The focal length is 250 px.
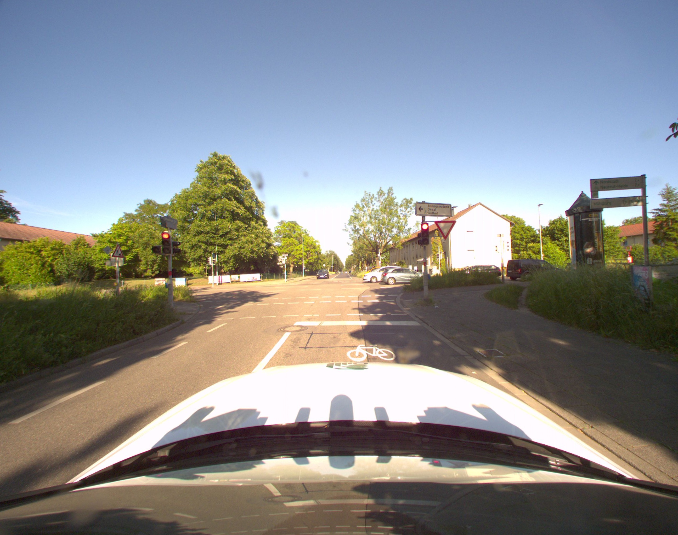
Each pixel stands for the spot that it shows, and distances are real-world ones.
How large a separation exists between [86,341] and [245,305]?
6.25 meters

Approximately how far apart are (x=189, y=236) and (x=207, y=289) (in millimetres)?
8640

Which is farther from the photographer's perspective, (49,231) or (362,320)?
(49,231)

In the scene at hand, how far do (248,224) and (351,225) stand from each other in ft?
48.3

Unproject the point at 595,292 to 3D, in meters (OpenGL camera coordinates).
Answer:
(5.60, -0.58, -5.63)

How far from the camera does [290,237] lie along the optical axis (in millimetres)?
57068

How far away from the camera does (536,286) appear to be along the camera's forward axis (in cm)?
781

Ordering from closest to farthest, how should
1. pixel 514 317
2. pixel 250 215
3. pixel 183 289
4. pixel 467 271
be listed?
pixel 514 317 → pixel 183 289 → pixel 467 271 → pixel 250 215

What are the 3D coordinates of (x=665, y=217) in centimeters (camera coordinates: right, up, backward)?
(4655, 691, -3665)

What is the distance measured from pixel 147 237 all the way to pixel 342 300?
2713cm

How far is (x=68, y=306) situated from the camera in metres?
5.46

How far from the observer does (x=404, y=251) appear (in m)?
59.2

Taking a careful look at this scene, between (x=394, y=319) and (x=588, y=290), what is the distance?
4.37m

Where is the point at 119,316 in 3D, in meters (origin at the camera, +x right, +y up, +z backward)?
(-5.22, -1.16, -5.90)

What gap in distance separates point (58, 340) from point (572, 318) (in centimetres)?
1045

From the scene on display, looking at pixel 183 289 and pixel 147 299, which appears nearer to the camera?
pixel 147 299

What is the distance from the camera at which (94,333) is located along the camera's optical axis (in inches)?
208

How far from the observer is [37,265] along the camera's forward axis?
3012 cm

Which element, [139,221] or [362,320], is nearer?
[362,320]

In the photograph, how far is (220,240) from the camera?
98.4 feet

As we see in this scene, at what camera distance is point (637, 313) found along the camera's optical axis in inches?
187

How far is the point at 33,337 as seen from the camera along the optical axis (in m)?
3.98

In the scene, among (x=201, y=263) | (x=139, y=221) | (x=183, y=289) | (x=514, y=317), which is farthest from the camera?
(x=139, y=221)
